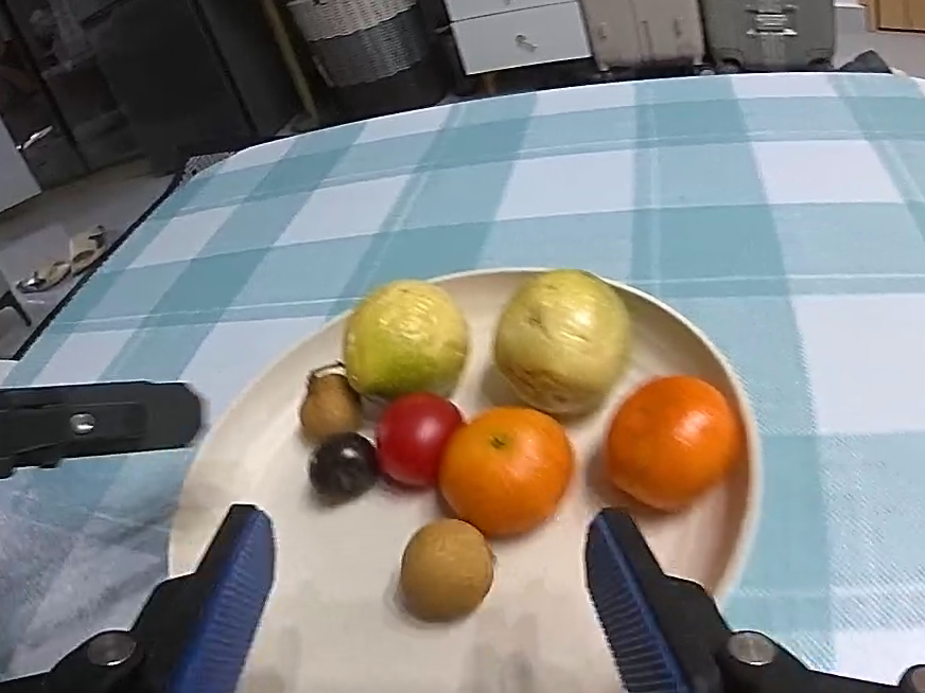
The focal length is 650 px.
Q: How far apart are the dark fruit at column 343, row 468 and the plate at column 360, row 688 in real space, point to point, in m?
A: 0.077 m.
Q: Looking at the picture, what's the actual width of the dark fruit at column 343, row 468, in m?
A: 0.025 m.
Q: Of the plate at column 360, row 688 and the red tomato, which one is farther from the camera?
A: The red tomato.
